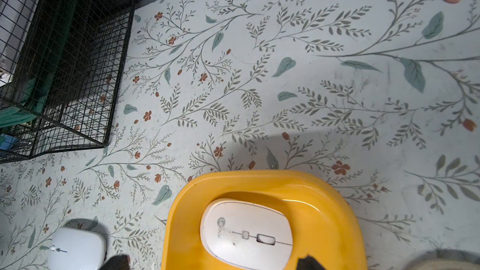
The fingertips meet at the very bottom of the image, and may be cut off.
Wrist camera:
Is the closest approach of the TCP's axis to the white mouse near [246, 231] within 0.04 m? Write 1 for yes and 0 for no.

0

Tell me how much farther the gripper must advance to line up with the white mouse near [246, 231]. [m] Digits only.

0.101

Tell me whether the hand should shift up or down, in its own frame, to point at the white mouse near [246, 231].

down

